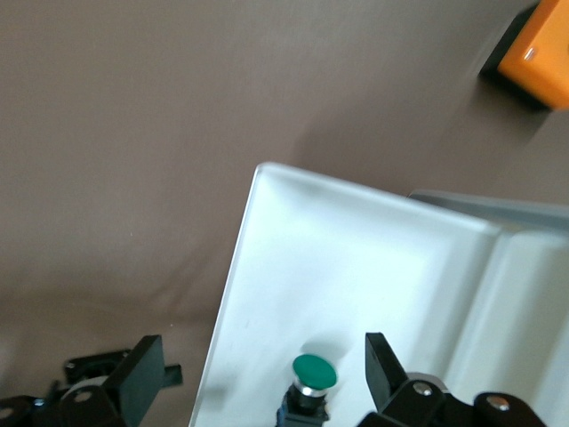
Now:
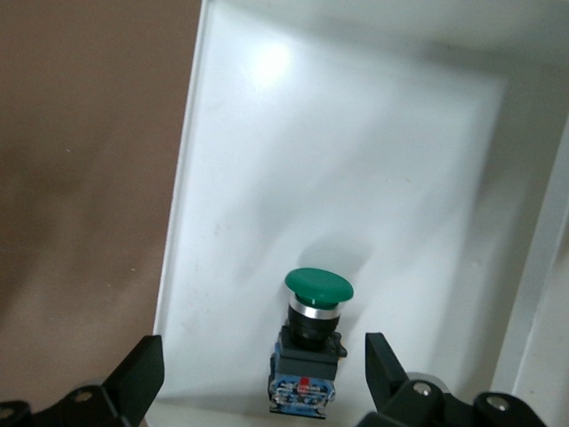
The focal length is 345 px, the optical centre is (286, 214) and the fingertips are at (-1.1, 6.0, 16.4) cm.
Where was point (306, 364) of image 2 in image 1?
[302, 424]
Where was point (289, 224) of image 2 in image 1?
[297, 323]
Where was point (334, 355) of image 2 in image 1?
[321, 419]
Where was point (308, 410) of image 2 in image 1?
out of view
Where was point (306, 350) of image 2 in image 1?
[302, 415]
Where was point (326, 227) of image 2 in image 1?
[323, 327]
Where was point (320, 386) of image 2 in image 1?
out of view
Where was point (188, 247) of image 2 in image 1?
[227, 333]
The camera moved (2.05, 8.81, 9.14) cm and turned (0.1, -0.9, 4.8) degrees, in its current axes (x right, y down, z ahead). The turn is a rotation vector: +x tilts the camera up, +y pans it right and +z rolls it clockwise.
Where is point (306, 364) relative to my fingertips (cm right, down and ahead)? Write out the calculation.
Same point in image 1: (302, 424)
Lens distortion: small
Without the rotation = (302, 424) rotated by (-0.1, 0.9, -4.8) degrees = (325, 423)
Shift in y = 423 - 364 = 59 px
Pixels from centre = 423 - 214 = 209 px
Depth = (focal length * move down - pixels from centre * move ahead) / shift = (345 * 8.81 - 209 * 9.14) / 59 = (3039.45 - 1910.26) / 59 = 1129.19 / 59 = 19.1 cm
Right of the camera = (x - centre x) * depth / focal length = (306 - 286) * 19.1 / 345 = 1.1 cm
Down from the camera = (y - centre y) * depth / focal length = (364 - 214) * 19.1 / 345 = 8.3 cm
From the fingertips = (right, down, depth) - fingertips = (1.1, 8.3, 19.1) - (-1.1, 6.0, 16.4) = (2.2, 2.3, 2.7) cm
Would the fingertips close on that exact spot? no
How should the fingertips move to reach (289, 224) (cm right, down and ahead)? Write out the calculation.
Same point in image 1: (297, 323)
Lens distortion: small
Without the rotation = (297, 323) rotated by (-0.1, 0.9, -4.8) degrees = (312, 322)
Shift in y = 322 - 224 = 98 px
Pixels from centre = 322 - 214 = 108 px
Depth = (focal length * move down - pixels from centre * move ahead) / shift = (345 * 8.81 - 108 * 9.14) / 98 = (3039.45 - 987.12) / 98 = 2052.33 / 98 = 20.9 cm
Right of the camera = (x - centre x) * depth / focal length = (289 - 286) * 20.9 / 345 = 0.2 cm
Down from the camera = (y - centre y) * depth / focal length = (224 - 214) * 20.9 / 345 = 0.6 cm
From the fingertips = (right, down, depth) - fingertips = (0.2, 0.6, 20.9) - (-1.1, 6.0, 16.4) = (1.3, -5.4, 4.5) cm
Would the fingertips close on that exact spot? no
